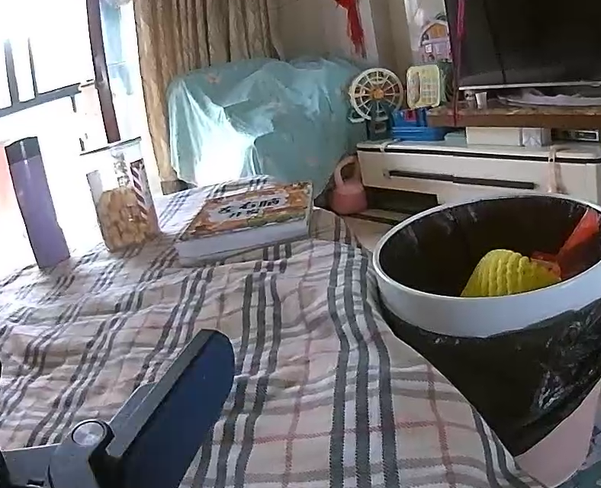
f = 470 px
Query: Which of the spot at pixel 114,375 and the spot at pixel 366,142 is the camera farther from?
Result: The spot at pixel 366,142
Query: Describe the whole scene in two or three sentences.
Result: The view is of a home living area with a surface covered in plaid cloth, holding a purple bottle, a clear jar of yellowish pieces and a thick book. A lined trash bin stands at the right with yellow and red items inside. Behind are curtains, a teal cloth cover, a white cabinet and a dark screen.
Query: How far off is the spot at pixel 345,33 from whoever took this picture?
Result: 229 centimetres
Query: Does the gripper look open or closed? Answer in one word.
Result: Unclear
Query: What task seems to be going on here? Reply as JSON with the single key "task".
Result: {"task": "putting trash into a bin"}
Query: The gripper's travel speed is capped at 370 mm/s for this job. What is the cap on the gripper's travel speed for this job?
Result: The travel speed is capped at 370 mm/s.
